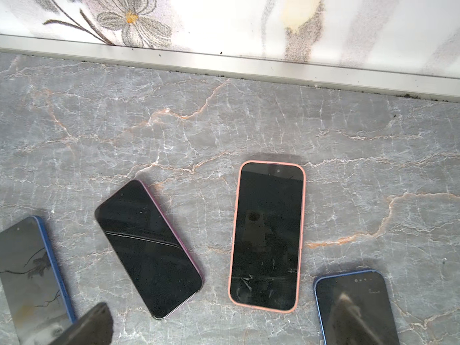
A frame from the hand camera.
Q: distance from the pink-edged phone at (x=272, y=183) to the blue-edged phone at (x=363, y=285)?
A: 13.4 cm
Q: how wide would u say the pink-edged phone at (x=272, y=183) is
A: 7.4 cm
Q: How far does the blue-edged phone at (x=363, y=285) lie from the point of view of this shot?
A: 23.1 cm
